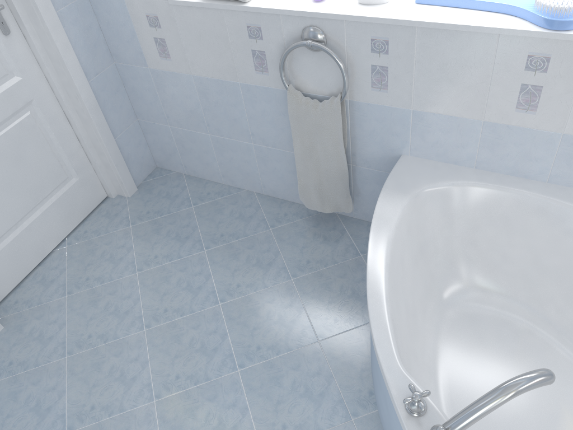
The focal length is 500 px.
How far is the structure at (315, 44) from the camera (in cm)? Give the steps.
Edges: (305, 27), (341, 102)
True size ≈ 31.6 cm
Apparent size = √((341 - 305)² + (102 - 27)²) = 83 px
Distance from the camera = focal length · true size / apparent size = 500 · 31.6 / 83 = 190.4 cm
